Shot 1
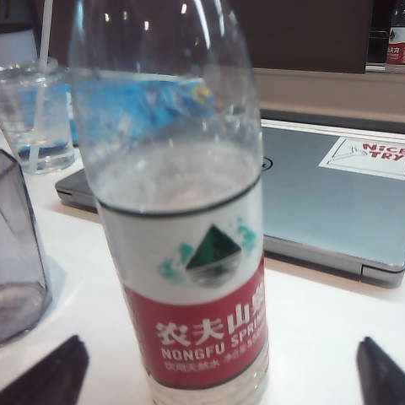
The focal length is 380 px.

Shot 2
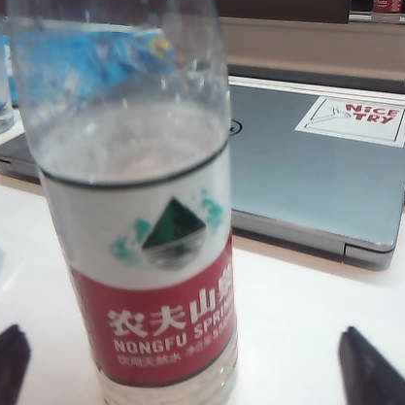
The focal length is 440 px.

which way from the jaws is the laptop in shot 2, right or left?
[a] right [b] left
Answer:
[a]
